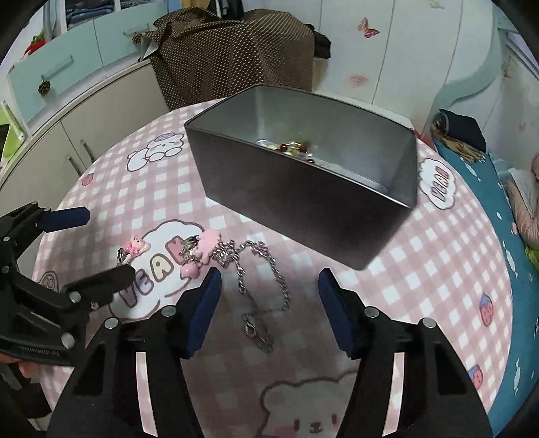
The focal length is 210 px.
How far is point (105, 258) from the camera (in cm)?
13.4
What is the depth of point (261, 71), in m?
0.492
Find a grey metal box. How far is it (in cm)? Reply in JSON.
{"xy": [345, 218], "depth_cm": 10.1}
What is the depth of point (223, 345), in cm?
10.3
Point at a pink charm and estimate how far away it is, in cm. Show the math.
Pixel: (210, 238)
Endpoints: (199, 259), (214, 229)
Size in the image = √((214 - 199)² + (259 - 229)²) = 34 px
True size ≈ 2.3 cm
Distance = focal length × true size / size in the image = 210 × 2.3 / 34 = 14.2 cm
